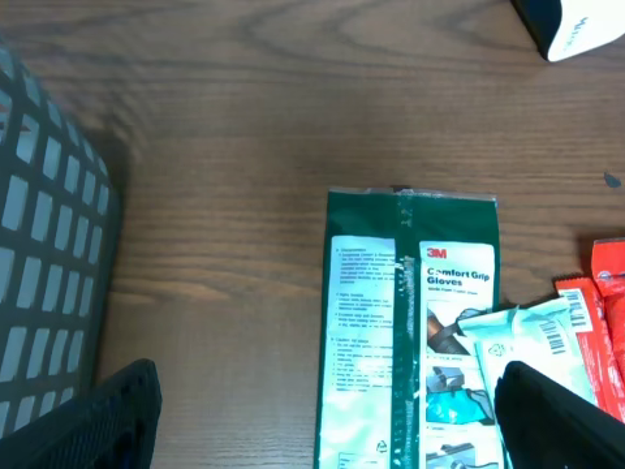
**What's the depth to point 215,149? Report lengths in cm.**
37.6 cm.

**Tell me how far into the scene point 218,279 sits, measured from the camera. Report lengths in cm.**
34.4 cm.

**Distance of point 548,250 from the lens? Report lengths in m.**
0.337 m.

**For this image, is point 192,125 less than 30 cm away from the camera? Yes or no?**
No.

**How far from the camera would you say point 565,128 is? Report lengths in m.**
0.365 m.

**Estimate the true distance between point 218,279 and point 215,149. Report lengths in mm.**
116 mm.

